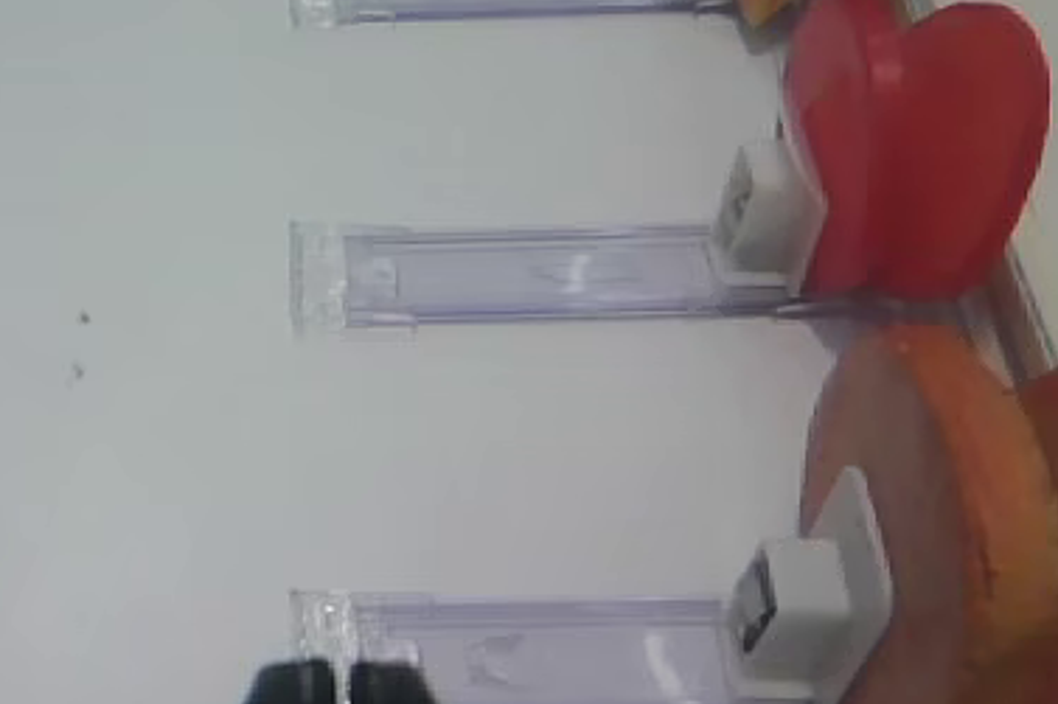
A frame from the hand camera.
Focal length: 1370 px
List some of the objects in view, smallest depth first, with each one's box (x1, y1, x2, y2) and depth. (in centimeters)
white plastic block: [713, 135, 825, 283]; 38.5 cm
clear plastic rail: [292, 222, 853, 331]; 41.7 cm

